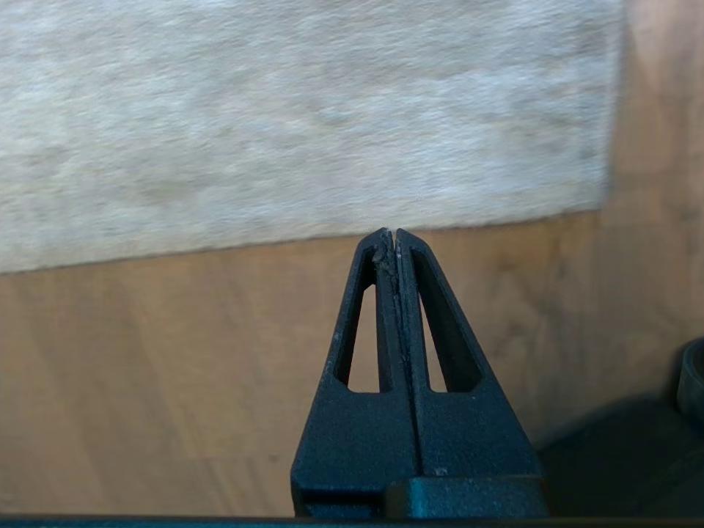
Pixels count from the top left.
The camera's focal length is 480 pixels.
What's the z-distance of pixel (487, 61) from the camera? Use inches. 15.7 inches
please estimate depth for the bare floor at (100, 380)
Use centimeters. 57.8 centimeters
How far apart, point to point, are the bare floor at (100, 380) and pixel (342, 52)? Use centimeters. 47.5 centimeters
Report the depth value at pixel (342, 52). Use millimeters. 405 millimeters
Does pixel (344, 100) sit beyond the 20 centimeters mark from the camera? yes
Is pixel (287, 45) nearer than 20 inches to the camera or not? yes
